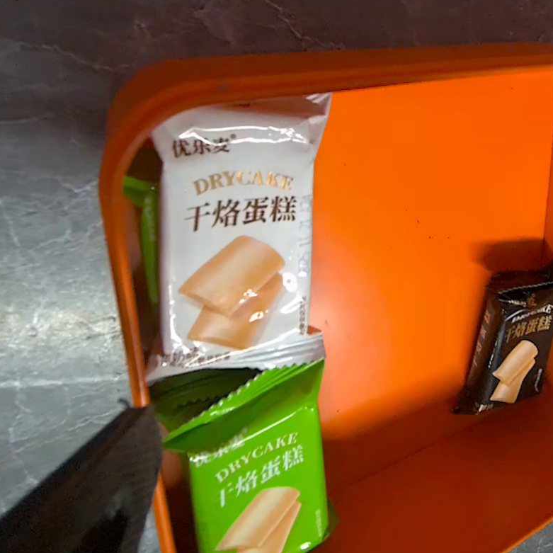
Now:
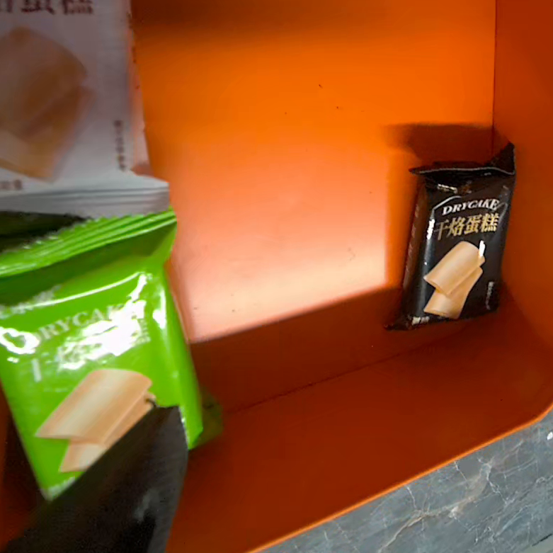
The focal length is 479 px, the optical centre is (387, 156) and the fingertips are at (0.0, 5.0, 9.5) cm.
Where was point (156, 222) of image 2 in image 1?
[313, 364]
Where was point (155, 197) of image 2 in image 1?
[317, 346]
